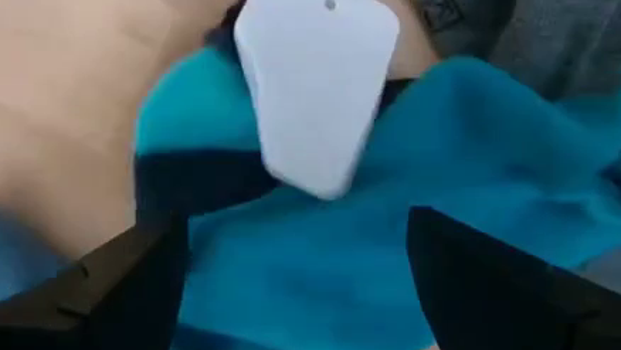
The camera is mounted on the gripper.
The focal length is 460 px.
Judge whether the surface at [580, 301] lies more than 0.03 meters away from the camera. yes
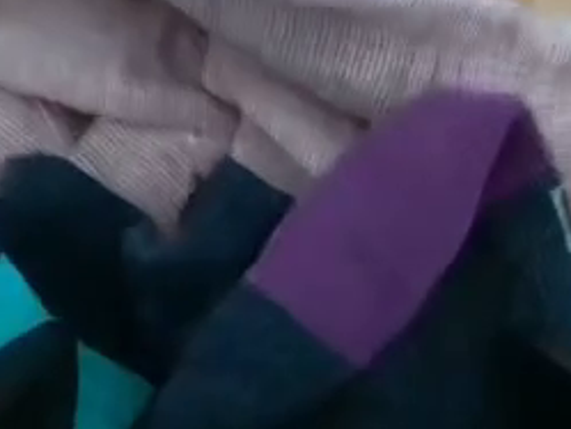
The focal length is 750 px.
Judge whether the surface at [58, 391] lies more than 0.22 meters away from the camera. no
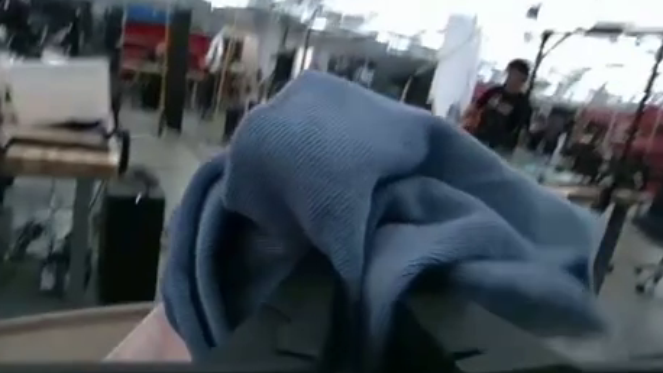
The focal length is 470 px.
Judge whether the surface at [290, 334] lies more than 0.2 meters away from the camera. no
